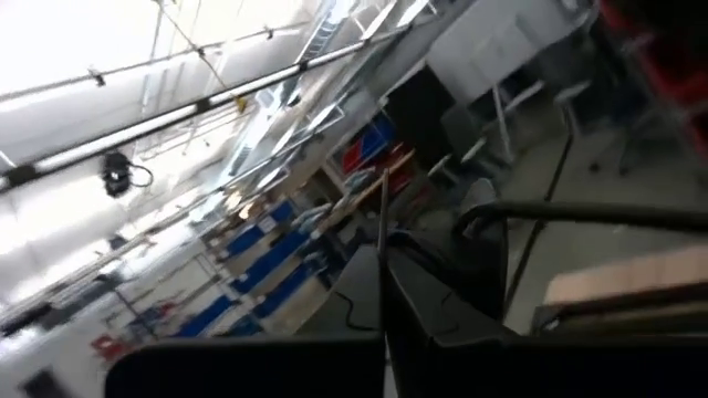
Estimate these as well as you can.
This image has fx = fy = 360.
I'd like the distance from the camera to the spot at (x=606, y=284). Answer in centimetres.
62.0 centimetres.
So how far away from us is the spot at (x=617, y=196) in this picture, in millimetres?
2331 millimetres.
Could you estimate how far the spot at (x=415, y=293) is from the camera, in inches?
2.9 inches.
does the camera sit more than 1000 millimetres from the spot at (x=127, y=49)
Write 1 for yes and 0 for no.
1
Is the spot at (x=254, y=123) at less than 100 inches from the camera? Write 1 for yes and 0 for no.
0
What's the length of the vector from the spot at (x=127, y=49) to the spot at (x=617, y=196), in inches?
151.6 inches.
